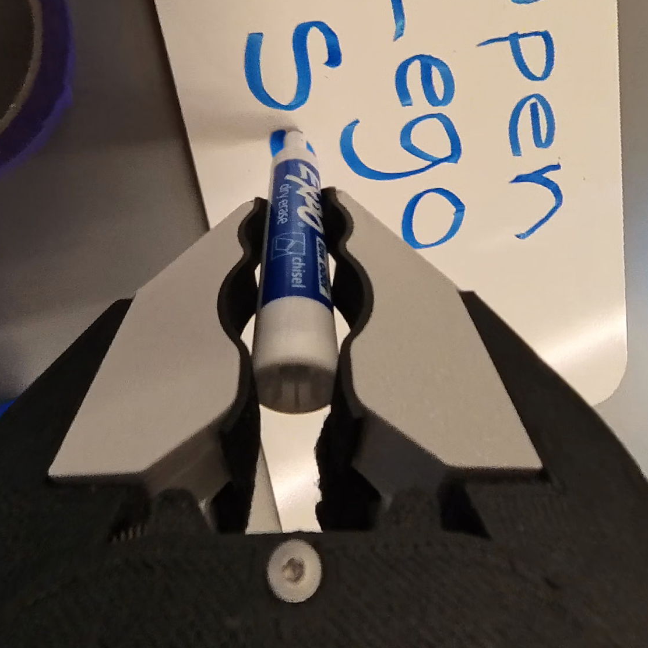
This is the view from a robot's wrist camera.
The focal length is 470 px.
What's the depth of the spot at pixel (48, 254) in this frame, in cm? The spot at pixel (48, 254) sits about 15.5 centimeters away.
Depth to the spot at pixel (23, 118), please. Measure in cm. I'd say 11.9 centimeters.
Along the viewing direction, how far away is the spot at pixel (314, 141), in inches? 7.1 inches, roughly.
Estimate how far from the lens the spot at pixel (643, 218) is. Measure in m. About 0.281 meters from the camera.
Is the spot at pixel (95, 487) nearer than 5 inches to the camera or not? Yes.
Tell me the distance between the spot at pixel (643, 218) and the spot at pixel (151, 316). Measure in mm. Straight line: 299 millimeters.
